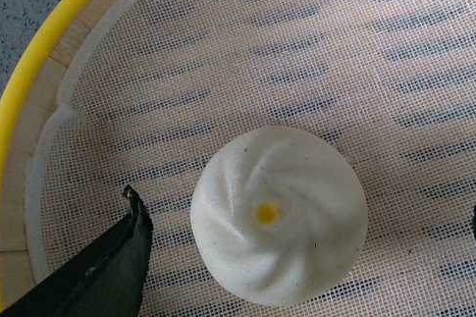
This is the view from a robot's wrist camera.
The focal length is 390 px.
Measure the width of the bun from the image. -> 2.2 in.
